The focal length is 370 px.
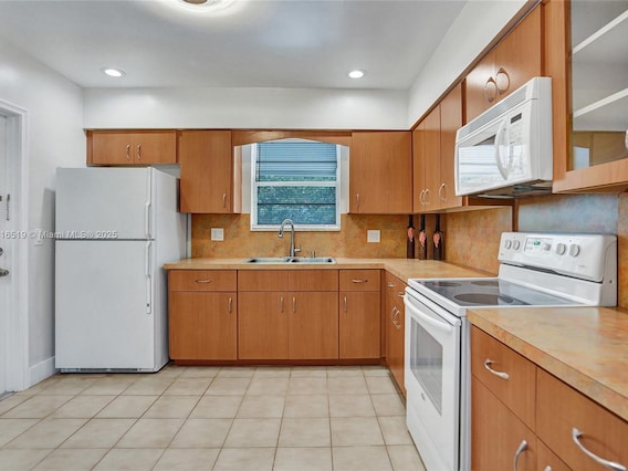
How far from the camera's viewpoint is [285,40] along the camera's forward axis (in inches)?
99.4

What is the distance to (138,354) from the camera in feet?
9.71

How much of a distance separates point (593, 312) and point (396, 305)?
1.36m

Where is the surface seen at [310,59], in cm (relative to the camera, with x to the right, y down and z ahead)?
(-3, -134, 279)

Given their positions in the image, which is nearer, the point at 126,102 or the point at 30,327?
the point at 30,327

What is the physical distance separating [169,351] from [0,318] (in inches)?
46.0

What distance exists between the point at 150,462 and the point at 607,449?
1.97m

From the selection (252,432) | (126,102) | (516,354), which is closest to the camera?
(516,354)

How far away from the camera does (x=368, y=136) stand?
11.0ft

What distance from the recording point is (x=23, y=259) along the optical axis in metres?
2.79

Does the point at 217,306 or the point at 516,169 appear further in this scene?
the point at 217,306

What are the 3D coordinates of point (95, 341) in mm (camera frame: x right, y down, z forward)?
(-1719, 833, 2979)

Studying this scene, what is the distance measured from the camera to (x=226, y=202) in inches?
134

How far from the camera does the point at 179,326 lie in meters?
3.09

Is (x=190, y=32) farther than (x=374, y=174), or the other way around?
(x=374, y=174)

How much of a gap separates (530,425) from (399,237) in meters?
2.69

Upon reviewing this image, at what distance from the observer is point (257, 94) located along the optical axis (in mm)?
3377

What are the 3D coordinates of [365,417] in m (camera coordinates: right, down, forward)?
(0.32, 1.12, 2.25)

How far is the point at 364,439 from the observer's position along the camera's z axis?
2027mm

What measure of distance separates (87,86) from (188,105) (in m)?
0.90

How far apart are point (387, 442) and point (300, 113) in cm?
269

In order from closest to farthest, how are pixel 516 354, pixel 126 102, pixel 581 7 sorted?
pixel 516 354, pixel 581 7, pixel 126 102

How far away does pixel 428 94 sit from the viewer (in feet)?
8.91
